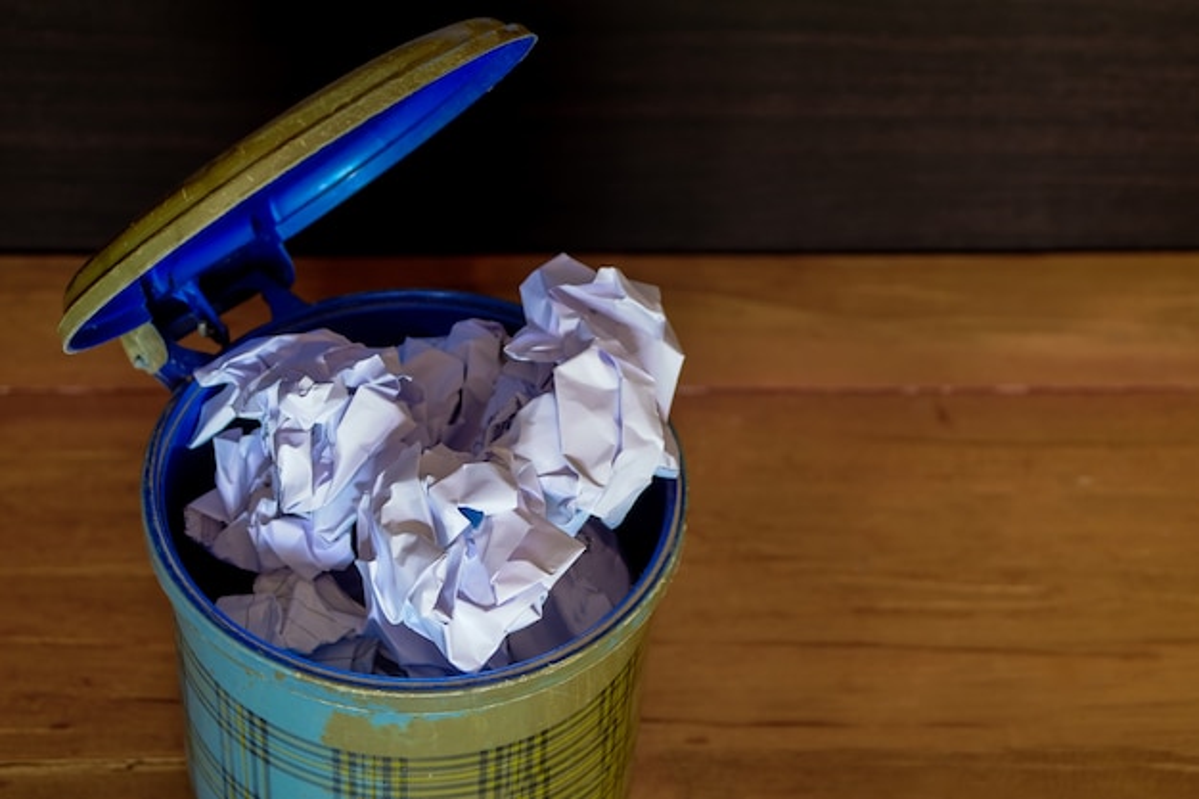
Query: The open lid @ x=274, y=196 is how far from the camera?
Result: Roughly 819 mm
Query: Along the viewing direction, how far away is the blue lid underside?
Result: Roughly 830 mm
Query: I'm wondering how far the blue lid underside @ x=278, y=219 is from the open lid @ x=274, y=196.
Result: Roughly 14 mm
Query: How far apart, point to point, are the trash can @ x=278, y=686 and point x=182, y=426?
Result: Roughly 116 mm
Query: How far away does the trash can @ x=278, y=686 sit from the point where this was shot?
Result: Roughly 737 mm
Query: How far does point x=1023, y=579 lie from the point of view of this shot?
Result: Roughly 965 mm
Query: does point x=182, y=426 sit closer to the lens than point x=20, y=246 does
Answer yes or no.
Result: Yes
